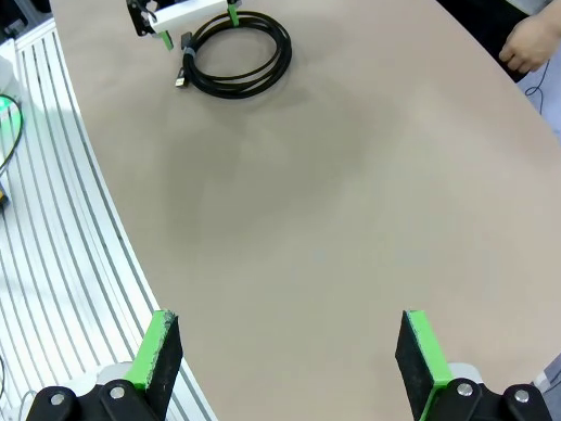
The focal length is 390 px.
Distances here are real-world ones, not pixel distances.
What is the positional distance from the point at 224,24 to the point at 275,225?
320mm

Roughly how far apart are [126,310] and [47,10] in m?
1.803

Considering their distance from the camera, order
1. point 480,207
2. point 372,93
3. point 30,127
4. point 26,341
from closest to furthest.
point 480,207
point 372,93
point 26,341
point 30,127

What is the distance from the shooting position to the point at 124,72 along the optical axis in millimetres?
533

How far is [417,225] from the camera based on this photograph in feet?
1.472

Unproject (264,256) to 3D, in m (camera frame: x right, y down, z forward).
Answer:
(-0.018, 0.051, 0.439)

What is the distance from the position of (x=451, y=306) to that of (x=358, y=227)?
0.144 m

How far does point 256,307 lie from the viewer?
16.57 inches

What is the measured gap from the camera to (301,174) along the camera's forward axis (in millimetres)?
471

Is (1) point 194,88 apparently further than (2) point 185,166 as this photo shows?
Yes

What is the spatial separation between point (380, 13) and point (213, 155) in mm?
355

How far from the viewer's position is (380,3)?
22.56 inches

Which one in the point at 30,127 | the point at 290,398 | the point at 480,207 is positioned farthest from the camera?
the point at 30,127

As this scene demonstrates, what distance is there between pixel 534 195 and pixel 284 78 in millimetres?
377

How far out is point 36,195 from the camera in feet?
2.077

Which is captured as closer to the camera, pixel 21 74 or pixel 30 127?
pixel 30 127

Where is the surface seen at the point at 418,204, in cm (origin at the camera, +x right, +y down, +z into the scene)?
(16.6, -0.8, 45.7)

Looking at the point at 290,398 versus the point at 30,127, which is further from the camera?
the point at 30,127

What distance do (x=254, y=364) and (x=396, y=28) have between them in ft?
1.694

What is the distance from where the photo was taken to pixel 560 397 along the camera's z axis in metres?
1.085

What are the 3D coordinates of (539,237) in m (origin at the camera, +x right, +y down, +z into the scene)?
(0.340, 0.032, 0.440)

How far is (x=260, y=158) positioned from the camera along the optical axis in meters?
0.479

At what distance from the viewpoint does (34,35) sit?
30.75 inches
